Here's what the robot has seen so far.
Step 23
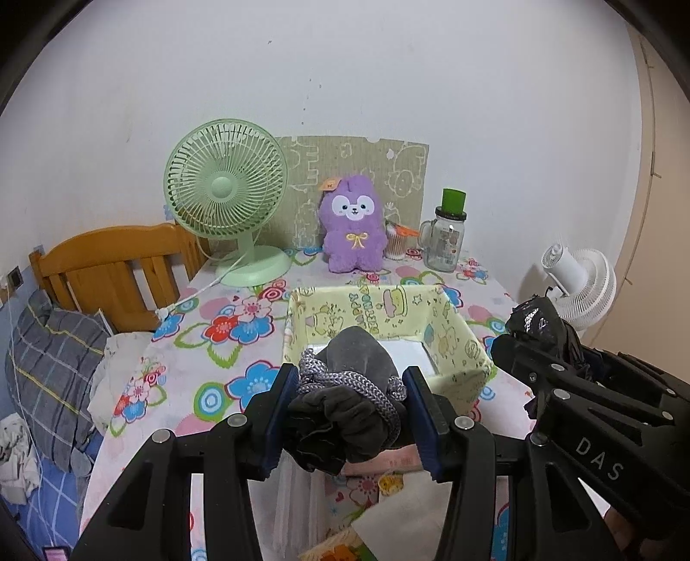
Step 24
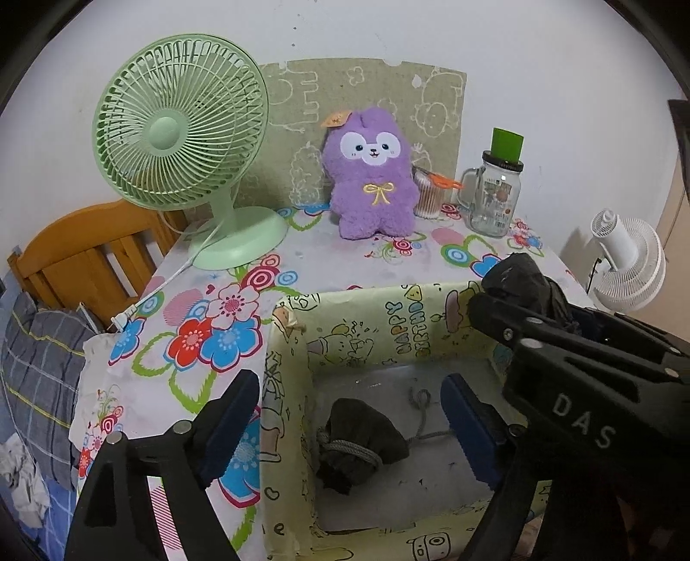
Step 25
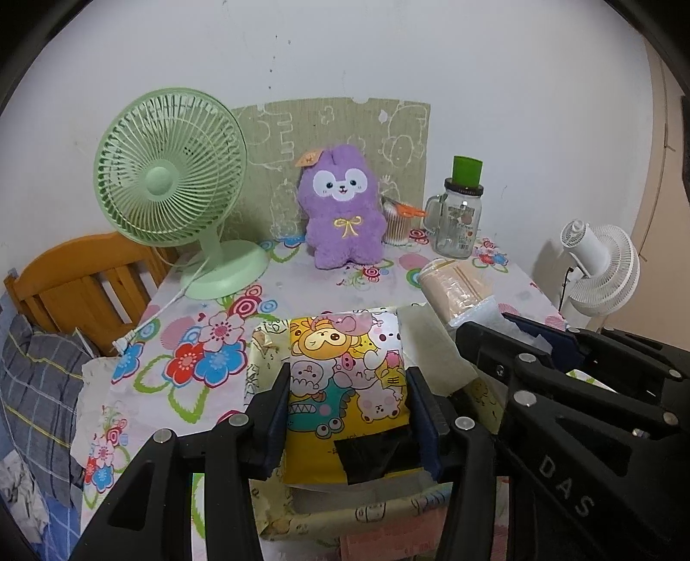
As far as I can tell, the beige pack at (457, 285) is 5 inches from the camera.
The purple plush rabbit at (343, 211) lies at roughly 16 inches from the camera.
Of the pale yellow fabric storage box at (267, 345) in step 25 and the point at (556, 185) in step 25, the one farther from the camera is the point at (556, 185) in step 25.
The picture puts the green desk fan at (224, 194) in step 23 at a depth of 14 inches.
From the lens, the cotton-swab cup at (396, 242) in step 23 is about 24 inches away.
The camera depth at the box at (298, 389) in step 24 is 6 inches.
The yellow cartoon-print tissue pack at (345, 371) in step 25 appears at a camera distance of 4 inches.
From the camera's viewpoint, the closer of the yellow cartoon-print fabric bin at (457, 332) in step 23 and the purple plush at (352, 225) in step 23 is the yellow cartoon-print fabric bin.
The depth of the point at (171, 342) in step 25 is 12 inches.
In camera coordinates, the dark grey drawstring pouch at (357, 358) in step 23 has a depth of 4 inches.
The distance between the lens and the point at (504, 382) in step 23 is 13 inches.
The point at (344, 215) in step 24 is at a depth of 15 inches.
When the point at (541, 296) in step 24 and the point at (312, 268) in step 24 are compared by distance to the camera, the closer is the point at (541, 296) in step 24.
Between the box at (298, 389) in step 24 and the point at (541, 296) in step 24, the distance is 6 inches.
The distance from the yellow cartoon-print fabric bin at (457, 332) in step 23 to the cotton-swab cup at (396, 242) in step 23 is 14 inches.
